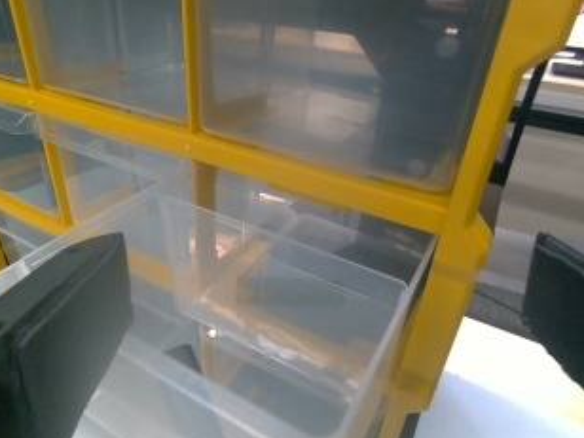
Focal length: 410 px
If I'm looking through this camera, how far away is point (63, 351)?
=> approximately 6.7 cm
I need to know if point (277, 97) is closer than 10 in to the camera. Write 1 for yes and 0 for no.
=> 1
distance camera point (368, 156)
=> approximately 16.5 cm
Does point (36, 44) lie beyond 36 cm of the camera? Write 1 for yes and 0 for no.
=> 0
